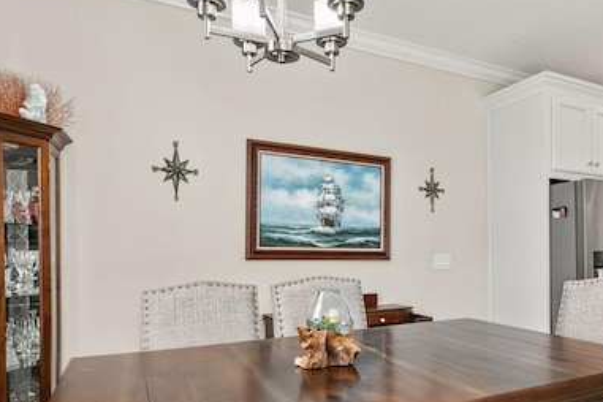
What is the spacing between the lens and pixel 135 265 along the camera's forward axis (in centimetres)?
291

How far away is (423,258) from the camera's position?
144 inches

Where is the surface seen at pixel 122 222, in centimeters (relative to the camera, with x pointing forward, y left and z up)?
(292, 102, -14)

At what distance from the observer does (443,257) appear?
3.72 metres

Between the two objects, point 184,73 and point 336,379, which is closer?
point 336,379

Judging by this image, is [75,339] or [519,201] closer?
[75,339]

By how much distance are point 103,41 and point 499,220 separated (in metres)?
3.17

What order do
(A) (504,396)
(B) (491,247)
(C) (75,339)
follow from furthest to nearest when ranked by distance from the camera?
(B) (491,247) → (C) (75,339) → (A) (504,396)

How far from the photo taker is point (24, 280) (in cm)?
242

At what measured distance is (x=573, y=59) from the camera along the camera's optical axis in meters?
3.73

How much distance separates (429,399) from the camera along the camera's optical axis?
1.05m

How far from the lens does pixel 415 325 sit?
83.4 inches

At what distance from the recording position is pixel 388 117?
368cm

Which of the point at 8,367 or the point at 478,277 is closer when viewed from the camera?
the point at 8,367

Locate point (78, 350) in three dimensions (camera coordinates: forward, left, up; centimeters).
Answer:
(277, 124, -86)

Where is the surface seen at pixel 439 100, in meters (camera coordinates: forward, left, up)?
(3.88, -1.19, 0.85)

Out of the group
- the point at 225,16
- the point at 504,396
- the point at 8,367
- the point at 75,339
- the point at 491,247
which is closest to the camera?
the point at 504,396

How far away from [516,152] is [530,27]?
965 mm

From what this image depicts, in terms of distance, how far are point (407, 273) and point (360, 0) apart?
7.99 feet

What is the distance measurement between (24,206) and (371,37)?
2502 mm

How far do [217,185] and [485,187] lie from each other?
2327 millimetres

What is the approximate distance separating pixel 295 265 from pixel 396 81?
1.69 metres

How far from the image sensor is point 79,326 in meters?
2.78
